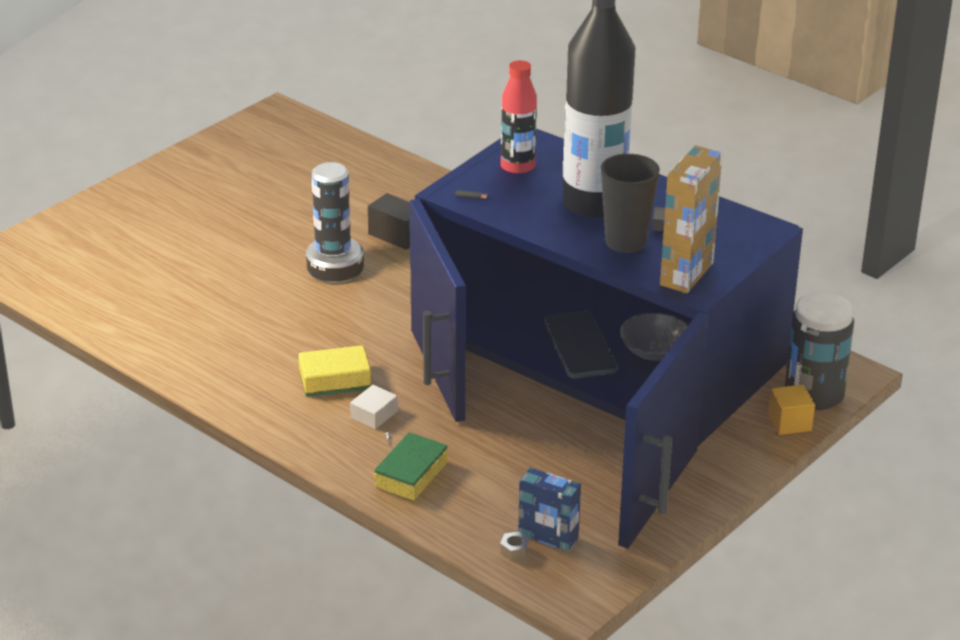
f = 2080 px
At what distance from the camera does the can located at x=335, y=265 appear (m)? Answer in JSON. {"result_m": 3.04}
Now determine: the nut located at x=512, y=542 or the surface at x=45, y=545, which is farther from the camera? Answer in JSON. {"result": "surface at x=45, y=545"}
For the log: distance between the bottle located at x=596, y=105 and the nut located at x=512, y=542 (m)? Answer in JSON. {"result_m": 0.58}
